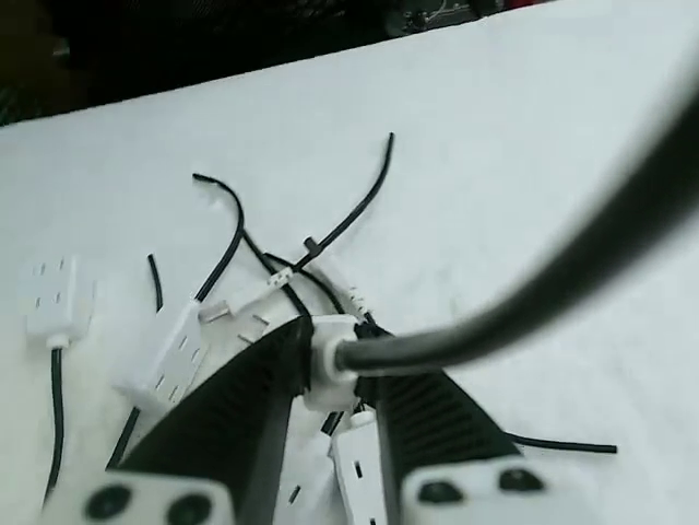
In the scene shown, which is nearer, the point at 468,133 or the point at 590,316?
the point at 590,316

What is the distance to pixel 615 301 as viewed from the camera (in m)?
0.228

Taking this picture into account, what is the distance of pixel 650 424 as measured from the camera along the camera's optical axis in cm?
19.8

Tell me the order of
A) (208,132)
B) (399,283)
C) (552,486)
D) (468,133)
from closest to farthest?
(552,486), (399,283), (468,133), (208,132)

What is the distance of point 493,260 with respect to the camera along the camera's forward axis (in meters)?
0.253

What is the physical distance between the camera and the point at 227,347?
10.20 inches

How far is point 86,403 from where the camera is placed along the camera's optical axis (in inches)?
10.41

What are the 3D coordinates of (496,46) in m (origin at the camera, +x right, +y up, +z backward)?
(0.105, 0.143, -0.341)

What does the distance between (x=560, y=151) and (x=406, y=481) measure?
0.821 ft

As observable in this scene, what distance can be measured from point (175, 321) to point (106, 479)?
181 mm

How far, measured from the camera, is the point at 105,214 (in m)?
0.336

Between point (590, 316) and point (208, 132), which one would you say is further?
point (208, 132)

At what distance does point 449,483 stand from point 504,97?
0.286 metres

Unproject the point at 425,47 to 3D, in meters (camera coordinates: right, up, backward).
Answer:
(0.059, 0.148, -0.357)

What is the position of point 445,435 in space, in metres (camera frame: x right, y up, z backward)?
(0.018, -0.032, -0.089)

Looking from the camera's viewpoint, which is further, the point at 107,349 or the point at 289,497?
the point at 107,349

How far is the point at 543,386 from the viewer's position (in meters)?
0.215

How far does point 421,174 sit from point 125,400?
0.205 m

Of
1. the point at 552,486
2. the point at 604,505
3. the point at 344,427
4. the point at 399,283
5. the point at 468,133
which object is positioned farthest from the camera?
the point at 468,133

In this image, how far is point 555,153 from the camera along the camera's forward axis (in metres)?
0.281

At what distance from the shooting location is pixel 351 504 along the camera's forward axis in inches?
8.00

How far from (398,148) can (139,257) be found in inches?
6.86

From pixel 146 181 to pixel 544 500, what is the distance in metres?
0.331
